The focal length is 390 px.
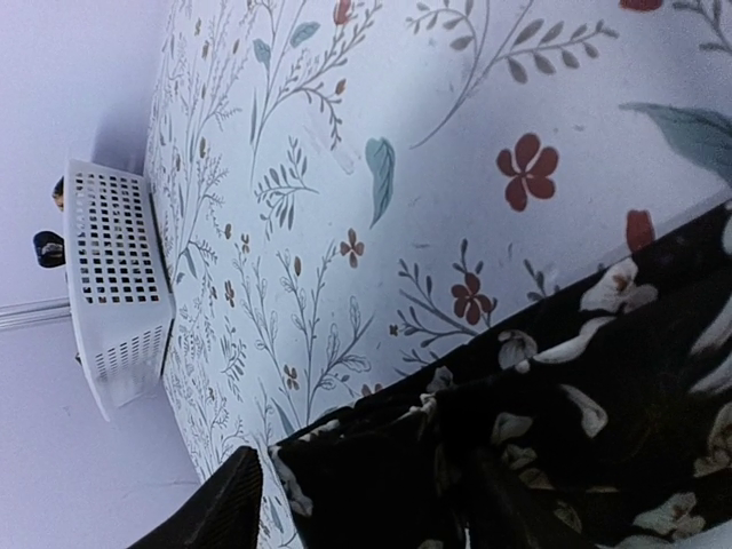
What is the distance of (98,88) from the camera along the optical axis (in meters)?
0.369

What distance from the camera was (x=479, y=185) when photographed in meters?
0.092

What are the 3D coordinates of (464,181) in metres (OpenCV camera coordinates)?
(0.026, -0.022, 0.095)

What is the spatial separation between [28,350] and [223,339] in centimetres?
56.3

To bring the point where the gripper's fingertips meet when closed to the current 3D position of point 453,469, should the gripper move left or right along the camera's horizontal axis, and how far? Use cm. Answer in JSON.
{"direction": "right", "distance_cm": 2.3}

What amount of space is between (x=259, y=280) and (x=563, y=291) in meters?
0.153

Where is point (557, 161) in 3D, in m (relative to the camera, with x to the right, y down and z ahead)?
(0.042, -0.023, 0.076)

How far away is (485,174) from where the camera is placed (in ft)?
0.298

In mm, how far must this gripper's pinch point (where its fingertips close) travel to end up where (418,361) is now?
36

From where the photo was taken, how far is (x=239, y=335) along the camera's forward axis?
23.0 cm

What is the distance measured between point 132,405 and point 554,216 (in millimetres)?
672

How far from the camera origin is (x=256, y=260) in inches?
7.70

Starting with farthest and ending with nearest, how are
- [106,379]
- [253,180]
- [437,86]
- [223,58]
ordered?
[106,379], [223,58], [253,180], [437,86]

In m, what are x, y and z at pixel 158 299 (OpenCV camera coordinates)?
(-0.203, 0.030, 0.352)

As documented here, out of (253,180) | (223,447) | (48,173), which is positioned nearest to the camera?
(253,180)

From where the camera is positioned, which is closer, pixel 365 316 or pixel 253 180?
pixel 365 316

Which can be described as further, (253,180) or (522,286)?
(253,180)

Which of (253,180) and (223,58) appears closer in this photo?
(253,180)

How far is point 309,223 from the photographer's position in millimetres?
153

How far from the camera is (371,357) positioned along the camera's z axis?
133 millimetres

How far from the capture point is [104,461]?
46.3cm

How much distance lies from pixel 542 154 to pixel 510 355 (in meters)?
0.046

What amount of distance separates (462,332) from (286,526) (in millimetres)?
225

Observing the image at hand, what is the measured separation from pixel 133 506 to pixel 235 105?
0.576 meters

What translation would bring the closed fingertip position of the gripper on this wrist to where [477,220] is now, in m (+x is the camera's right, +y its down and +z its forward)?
(0.028, -0.064, 0.001)

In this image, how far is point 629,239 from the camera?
6.6 cm

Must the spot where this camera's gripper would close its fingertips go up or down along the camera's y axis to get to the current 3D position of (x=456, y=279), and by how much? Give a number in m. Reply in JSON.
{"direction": "up", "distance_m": 0.049}
